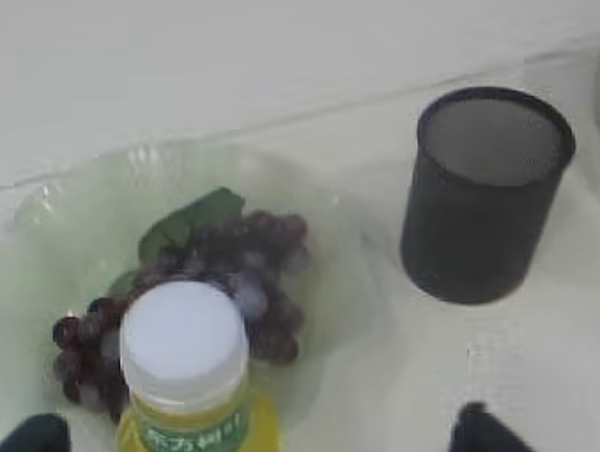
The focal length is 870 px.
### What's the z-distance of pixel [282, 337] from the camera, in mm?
Maybe 458 millimeters.

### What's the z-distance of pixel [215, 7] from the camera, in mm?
Maybe 732 millimeters.

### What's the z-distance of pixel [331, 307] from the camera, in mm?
Maybe 476 millimeters.

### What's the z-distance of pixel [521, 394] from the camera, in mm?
Maybe 489 millimeters.

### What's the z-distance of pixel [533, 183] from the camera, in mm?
Maybe 455 millimeters.

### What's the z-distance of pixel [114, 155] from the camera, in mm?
Maybe 530 millimeters.

